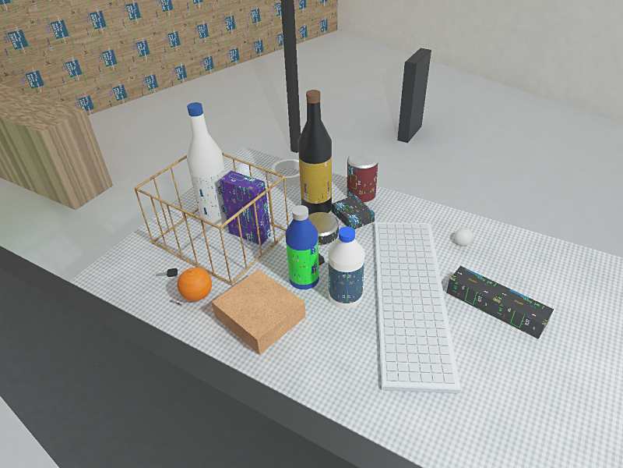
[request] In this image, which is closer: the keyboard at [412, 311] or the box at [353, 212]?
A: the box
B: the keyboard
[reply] B
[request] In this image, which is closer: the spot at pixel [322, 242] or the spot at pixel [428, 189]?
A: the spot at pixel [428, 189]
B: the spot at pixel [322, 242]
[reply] B
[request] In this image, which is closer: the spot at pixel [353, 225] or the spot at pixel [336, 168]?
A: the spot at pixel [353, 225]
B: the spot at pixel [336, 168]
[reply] A
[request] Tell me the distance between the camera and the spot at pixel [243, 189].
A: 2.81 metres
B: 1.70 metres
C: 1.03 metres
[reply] C
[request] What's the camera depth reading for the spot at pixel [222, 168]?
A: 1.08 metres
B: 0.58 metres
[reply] A
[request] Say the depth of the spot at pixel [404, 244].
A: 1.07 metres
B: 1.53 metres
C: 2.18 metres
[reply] A
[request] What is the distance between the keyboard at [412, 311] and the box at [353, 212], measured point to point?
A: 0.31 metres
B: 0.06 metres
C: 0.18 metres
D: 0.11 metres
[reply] A
